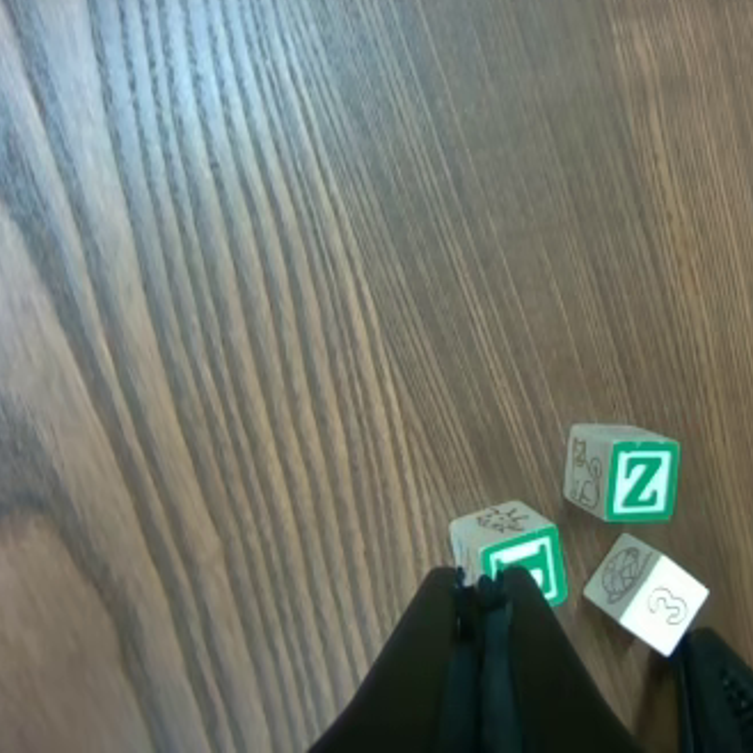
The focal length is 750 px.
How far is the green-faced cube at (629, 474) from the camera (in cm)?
27.5
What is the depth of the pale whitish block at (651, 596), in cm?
26.9
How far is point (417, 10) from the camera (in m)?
0.252
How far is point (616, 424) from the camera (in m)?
0.298
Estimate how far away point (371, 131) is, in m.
0.250
